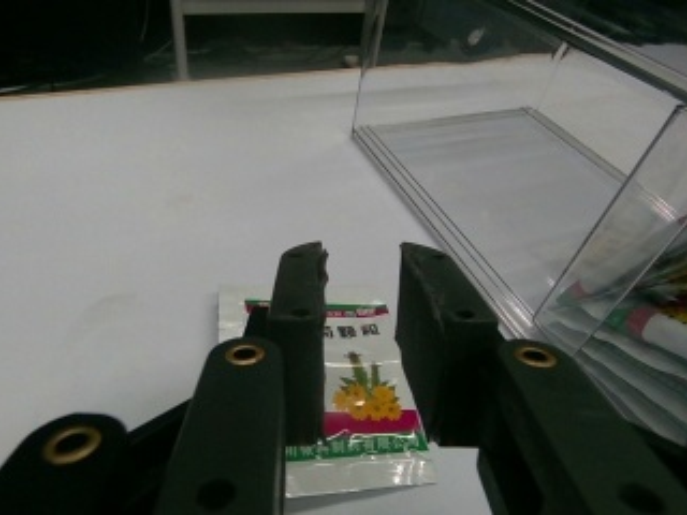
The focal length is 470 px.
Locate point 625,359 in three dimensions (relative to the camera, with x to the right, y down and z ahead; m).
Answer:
(0.099, 0.036, 0.168)

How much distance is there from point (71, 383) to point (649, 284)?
200mm

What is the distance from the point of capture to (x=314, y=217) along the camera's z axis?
9.31 inches

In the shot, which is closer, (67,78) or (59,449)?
(59,449)

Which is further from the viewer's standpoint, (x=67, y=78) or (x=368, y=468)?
(x=67, y=78)

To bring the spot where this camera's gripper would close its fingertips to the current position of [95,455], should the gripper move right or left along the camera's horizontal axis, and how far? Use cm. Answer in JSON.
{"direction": "left", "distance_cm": 3.1}

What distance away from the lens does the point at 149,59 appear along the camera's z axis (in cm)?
162.9

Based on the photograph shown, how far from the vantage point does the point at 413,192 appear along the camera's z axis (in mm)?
249

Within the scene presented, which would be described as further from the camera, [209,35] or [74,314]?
[209,35]

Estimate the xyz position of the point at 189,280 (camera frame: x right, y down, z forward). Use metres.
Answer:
(-0.066, 0.010, 0.196)

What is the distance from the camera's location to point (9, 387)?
0.498 feet

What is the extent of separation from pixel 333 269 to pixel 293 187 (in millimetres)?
62

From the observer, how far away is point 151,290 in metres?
0.189

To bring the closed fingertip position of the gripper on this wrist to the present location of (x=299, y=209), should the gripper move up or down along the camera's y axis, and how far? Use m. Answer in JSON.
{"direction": "up", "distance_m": 0.032}

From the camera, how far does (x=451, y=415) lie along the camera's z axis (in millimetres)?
80

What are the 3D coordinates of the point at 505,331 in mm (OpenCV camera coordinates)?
(68, 31, 200)

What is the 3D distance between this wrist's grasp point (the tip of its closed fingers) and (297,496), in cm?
7.5

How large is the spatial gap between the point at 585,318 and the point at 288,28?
2.026 meters

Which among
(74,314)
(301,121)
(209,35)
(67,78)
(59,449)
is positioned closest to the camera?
(59,449)

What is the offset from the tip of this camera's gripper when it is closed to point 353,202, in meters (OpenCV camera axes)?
(0.002, -0.037, 0.135)

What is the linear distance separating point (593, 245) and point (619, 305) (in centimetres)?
2.9

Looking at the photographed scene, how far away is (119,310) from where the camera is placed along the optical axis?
18.1 cm

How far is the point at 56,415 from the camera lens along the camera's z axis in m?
0.148

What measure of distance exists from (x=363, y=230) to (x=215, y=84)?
0.173 meters

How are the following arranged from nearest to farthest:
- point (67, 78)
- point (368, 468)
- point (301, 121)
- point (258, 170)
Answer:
1. point (368, 468)
2. point (258, 170)
3. point (301, 121)
4. point (67, 78)

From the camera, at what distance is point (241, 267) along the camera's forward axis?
206 mm

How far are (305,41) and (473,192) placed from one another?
6.392 feet
